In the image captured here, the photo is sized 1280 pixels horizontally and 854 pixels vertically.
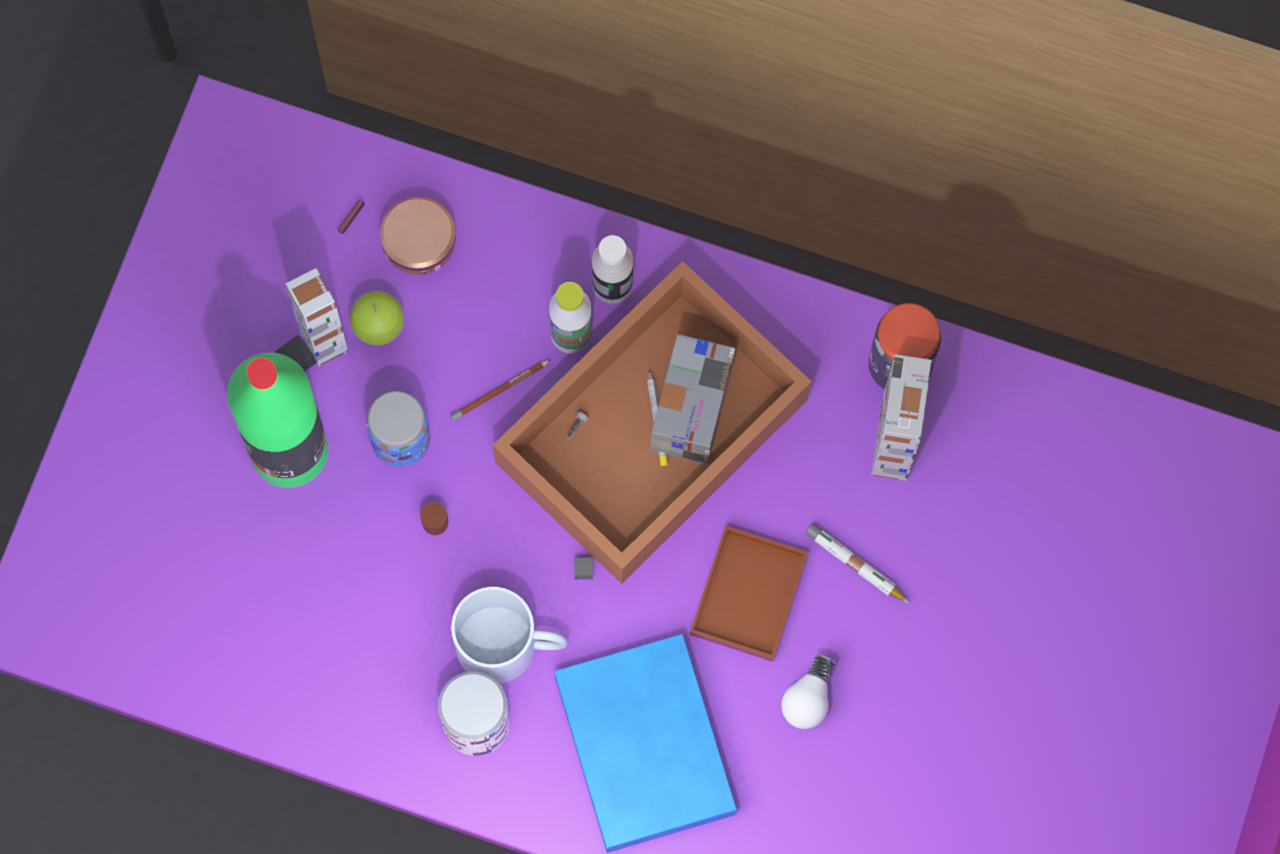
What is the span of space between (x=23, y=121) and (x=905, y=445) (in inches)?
63.41

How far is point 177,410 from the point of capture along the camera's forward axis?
3.769 metres

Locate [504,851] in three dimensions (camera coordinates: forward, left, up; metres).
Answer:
(4.388, 0.178, -0.558)

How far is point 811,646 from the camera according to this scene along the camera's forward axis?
12.147ft

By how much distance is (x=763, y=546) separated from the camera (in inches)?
146.82

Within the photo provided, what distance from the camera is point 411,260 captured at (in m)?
3.781

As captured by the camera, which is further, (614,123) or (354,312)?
(614,123)

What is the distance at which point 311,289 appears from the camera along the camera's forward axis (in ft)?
11.848

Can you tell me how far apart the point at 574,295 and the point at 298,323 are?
1.064ft

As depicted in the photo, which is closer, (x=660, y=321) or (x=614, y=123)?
(x=660, y=321)

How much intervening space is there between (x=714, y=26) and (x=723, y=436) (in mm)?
527

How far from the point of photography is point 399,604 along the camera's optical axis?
371.1cm

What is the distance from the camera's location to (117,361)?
378.3cm

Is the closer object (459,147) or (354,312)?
(354,312)

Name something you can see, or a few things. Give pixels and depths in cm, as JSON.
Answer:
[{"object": "tray", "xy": [748, 593], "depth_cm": 371.5}, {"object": "box", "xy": [692, 399], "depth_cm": 369.1}]

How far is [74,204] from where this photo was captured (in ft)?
15.164

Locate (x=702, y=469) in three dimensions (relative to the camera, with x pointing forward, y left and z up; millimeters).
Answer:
(3752, -70, -48)

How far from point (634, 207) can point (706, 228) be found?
0.104 m
